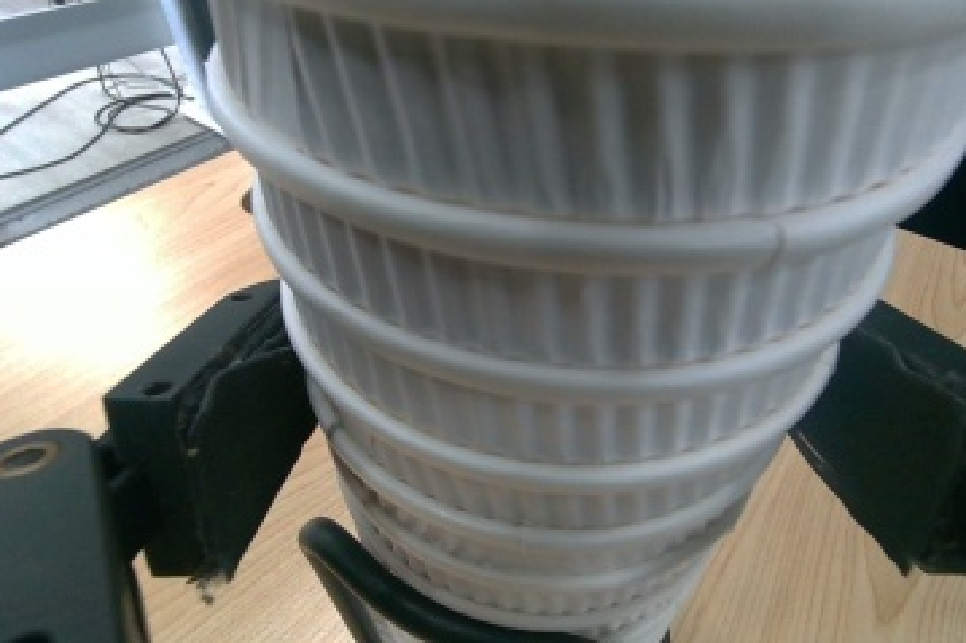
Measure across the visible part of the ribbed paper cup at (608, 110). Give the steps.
Real span ≈ 5.2 cm
Endpoints: (251, 110), (964, 110)
Span in the image = 964 - 251 = 713 px
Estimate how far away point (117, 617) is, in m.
0.05
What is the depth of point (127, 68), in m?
1.92
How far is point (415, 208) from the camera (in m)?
0.04
